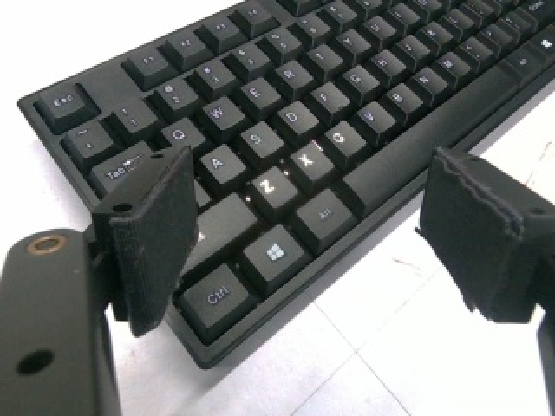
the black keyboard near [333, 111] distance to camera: 6.2 inches.
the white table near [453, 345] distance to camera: 5.4 inches.
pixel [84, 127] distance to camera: 5.6 inches.
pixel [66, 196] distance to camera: 5.9 inches.
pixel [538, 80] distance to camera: 7.4 inches.
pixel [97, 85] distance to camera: 6.1 inches.
